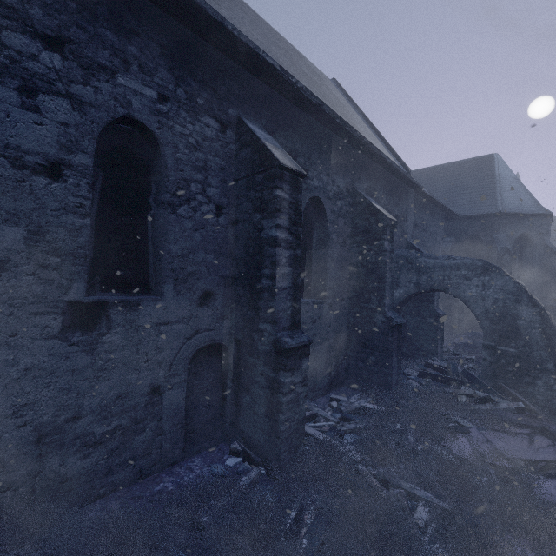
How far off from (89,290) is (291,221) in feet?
10.6

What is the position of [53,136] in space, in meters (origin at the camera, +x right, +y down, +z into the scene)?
(-2.74, -1.72, 3.39)

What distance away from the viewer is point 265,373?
15.1 ft

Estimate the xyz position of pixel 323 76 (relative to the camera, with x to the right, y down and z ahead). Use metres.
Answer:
(2.11, -9.29, 12.84)

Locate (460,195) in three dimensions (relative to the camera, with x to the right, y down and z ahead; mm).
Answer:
(12122, -5468, 18516)

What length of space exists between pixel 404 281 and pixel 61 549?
10.2 meters

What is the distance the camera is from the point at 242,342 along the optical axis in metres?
5.05

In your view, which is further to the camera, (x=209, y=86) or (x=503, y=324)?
(x=503, y=324)

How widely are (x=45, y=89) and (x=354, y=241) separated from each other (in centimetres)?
714

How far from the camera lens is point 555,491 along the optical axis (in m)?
4.07

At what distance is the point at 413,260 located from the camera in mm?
9820

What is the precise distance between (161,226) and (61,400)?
268cm

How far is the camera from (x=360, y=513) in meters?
3.28

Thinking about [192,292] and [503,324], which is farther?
[503,324]

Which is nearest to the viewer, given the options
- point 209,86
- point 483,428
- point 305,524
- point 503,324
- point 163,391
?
point 305,524

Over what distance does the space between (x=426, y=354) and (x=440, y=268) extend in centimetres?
363

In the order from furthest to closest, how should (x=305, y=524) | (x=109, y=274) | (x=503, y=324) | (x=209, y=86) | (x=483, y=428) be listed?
(x=503, y=324) → (x=483, y=428) → (x=209, y=86) → (x=109, y=274) → (x=305, y=524)

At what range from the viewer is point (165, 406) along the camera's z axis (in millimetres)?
4504

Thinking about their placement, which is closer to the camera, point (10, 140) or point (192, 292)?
point (10, 140)

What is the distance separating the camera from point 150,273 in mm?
4590

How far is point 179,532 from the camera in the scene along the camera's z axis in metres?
3.24

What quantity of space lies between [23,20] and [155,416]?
5.36 metres

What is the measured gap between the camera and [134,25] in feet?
13.0
